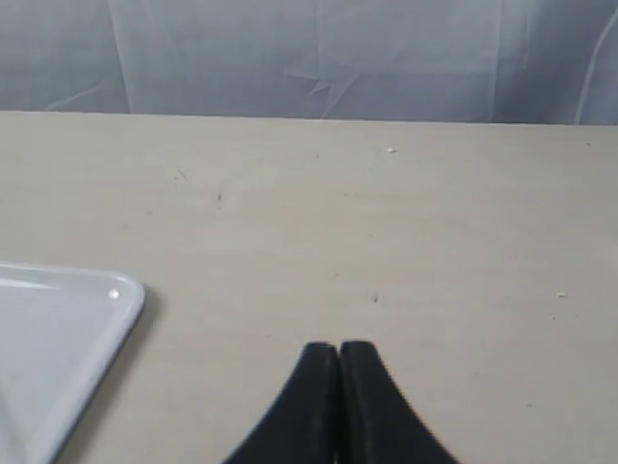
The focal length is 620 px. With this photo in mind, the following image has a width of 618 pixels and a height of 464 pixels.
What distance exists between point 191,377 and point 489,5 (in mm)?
580

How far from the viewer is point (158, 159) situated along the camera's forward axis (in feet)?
1.965

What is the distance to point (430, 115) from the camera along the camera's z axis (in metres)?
0.801

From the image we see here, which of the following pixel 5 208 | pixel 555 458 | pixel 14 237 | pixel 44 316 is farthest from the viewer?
pixel 5 208

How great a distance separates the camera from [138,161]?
1.946 feet

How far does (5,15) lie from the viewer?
750 millimetres

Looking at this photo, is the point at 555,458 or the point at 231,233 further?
the point at 231,233

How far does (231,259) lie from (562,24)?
530mm

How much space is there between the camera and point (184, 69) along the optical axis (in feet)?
2.555

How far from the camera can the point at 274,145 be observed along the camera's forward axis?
0.633 meters

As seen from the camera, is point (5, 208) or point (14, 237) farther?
point (5, 208)

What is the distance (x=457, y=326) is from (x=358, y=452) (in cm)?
33.6

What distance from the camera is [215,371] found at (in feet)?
1.200

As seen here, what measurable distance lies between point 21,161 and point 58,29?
0.247 metres

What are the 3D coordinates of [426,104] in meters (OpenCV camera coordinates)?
(0.152, -0.165, 0.794)

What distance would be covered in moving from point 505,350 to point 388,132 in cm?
33.9

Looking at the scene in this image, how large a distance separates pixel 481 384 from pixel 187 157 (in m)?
0.364

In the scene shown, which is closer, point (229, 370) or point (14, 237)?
point (229, 370)

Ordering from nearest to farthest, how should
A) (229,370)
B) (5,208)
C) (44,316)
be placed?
(229,370) → (44,316) → (5,208)

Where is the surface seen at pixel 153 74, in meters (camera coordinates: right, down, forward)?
(-0.193, -0.196, 0.784)

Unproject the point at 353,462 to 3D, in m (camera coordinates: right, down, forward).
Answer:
(0.006, 0.030, 0.080)

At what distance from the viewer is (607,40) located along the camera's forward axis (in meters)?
0.745

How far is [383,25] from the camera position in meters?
0.743
